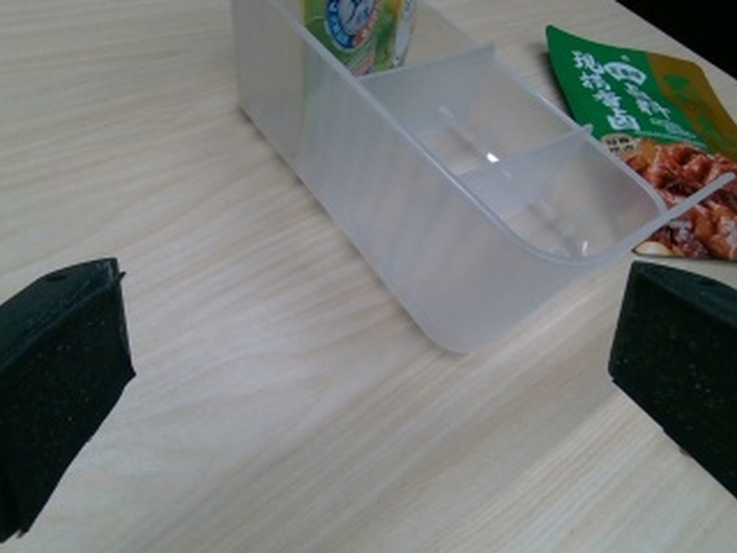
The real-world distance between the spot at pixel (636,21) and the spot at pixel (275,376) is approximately 52.5cm.
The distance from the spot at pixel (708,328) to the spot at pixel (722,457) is 1.9cm.
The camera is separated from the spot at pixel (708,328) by 7.7cm.
